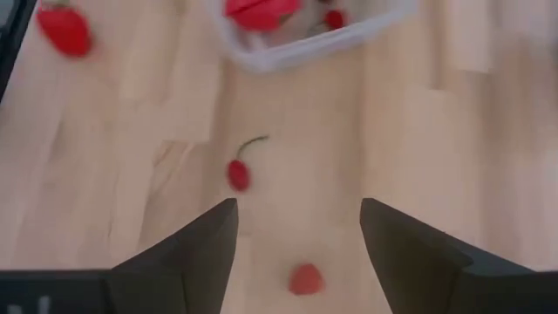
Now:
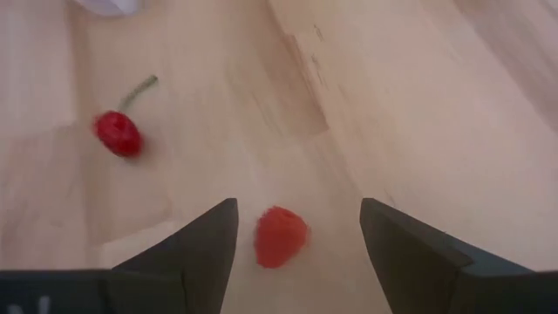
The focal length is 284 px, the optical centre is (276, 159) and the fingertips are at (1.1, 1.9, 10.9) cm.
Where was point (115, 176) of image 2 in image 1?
[224, 195]
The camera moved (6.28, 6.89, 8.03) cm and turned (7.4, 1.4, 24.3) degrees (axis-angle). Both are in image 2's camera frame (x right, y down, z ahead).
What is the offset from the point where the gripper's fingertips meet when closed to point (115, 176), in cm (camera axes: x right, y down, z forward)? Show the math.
In image 1: (224, 195)
Lens distortion: small
With the camera's turn undone = (224, 195) rotated by (-7.4, -1.4, -24.3) degrees = (243, 253)
Parallax in x = 243 - 115 = 128 px
Pixels from centre = 243 - 276 = -33 px
Depth = (focal length * move right - pixels from centre * move ahead) / parallax = (284 * 6.28 - (-33) * 8.03) / 128 = (1783.52 - (-264.99)) / 128 = 2048.51 / 128 = 16.0 cm
Right of the camera = (x - centre x) * depth / focal length = (115 - 276) * 16.0 / 284 = -9.1 cm
Down from the camera = (y - centre y) * depth / focal length = (176 - 159) * 16.0 / 284 = 1.0 cm
Offset = (right, down, depth) - fingertips = (-9.1, 1.0, 16.0) - (1.1, 1.9, 10.9) = (-10.2, -0.9, 5.1) cm
If I closed now, would that point be between the fingertips? no
